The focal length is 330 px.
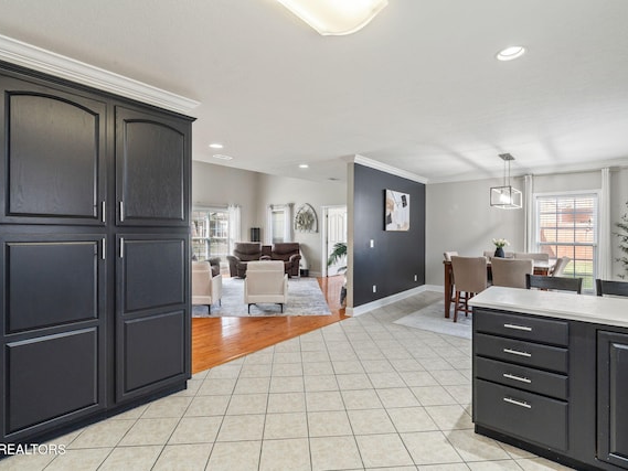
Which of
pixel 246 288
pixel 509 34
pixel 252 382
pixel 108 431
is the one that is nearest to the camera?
pixel 509 34

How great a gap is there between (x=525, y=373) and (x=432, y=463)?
736mm

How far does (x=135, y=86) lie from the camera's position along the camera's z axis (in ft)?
7.74

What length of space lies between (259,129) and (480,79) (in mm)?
2159

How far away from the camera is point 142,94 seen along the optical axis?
2.42 m

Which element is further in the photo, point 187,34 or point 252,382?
point 252,382

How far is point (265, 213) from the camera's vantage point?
11.0 metres

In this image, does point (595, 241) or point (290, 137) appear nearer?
point (290, 137)

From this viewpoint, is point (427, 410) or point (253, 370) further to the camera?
point (253, 370)

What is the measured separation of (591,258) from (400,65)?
540cm

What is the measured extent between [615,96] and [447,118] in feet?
4.12

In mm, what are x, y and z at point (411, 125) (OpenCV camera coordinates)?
(1006, -1143, 3350)

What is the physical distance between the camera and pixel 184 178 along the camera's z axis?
2645mm

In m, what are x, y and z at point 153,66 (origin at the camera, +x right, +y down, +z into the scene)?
(-1.06, -1.12, 2.17)

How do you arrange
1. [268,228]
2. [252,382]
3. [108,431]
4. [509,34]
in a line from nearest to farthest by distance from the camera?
[509,34] → [108,431] → [252,382] → [268,228]

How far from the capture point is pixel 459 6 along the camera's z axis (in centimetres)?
155

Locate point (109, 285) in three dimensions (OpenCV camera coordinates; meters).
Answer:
(-1.39, 0.34, 2.24)

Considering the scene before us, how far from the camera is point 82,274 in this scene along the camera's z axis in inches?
83.5

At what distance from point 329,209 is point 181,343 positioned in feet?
23.5

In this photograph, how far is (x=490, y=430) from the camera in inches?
79.2

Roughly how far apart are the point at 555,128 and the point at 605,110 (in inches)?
20.9

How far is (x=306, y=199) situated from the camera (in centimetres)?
992

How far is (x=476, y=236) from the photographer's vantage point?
6412 mm
